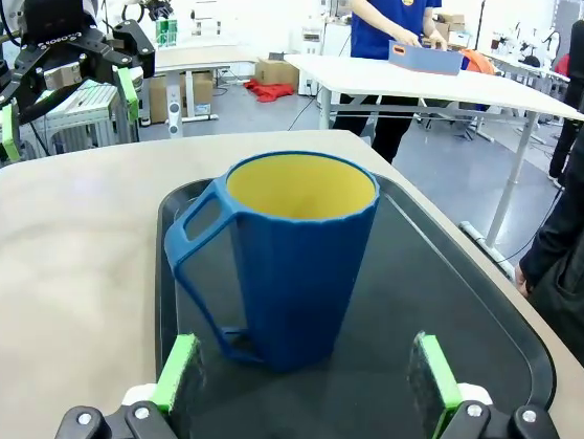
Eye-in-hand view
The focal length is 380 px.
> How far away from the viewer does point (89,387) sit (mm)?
I'd say 204 mm.
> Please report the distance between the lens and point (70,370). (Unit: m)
Estimated at 0.21 m.
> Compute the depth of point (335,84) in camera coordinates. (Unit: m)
I'd say 0.95 m.
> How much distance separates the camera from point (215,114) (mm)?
It's 3354 mm away.
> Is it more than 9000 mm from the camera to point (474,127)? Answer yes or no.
no
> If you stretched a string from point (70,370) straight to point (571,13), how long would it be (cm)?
Just about 681 cm.
